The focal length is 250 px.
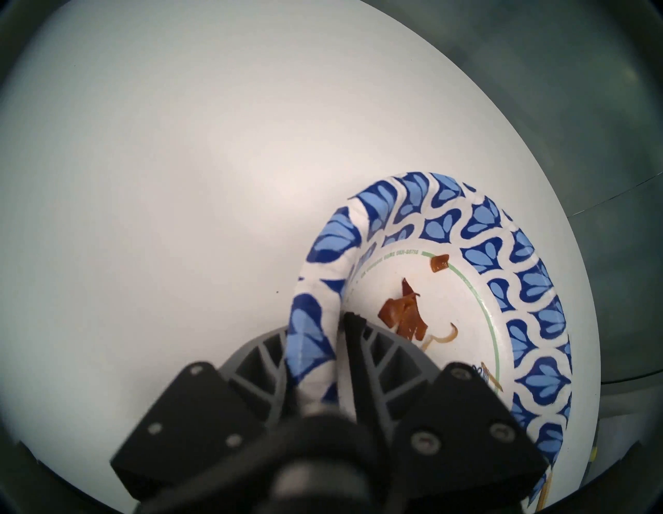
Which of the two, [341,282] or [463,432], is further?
[341,282]

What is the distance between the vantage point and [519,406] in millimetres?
150

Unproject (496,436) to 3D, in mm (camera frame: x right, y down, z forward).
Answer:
(38, 41, 48)

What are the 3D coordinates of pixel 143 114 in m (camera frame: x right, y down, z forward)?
(-0.108, -0.082, 0.125)

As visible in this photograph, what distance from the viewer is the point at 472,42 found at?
38.5 centimetres

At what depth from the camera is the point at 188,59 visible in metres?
0.149

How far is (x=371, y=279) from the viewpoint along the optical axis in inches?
5.98

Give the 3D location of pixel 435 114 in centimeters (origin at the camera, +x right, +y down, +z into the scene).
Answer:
(11.3, -15.1, 25.3)

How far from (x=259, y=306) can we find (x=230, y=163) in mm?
82

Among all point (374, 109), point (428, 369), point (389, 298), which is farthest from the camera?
point (374, 109)

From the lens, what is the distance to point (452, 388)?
0.065m

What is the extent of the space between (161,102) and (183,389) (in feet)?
0.521

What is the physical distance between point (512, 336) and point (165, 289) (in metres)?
0.221

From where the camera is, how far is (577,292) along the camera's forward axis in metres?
0.282

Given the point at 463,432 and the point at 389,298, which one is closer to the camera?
the point at 463,432

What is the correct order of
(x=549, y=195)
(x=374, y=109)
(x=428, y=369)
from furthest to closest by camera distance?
(x=549, y=195) → (x=374, y=109) → (x=428, y=369)

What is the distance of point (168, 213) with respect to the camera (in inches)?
4.61

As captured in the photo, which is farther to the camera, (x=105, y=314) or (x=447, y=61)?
(x=447, y=61)

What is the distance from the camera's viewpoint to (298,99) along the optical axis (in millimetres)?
176

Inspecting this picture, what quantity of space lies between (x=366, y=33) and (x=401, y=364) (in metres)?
0.346

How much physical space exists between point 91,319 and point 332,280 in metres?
0.104

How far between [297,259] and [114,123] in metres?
0.130

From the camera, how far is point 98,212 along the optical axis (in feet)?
0.337
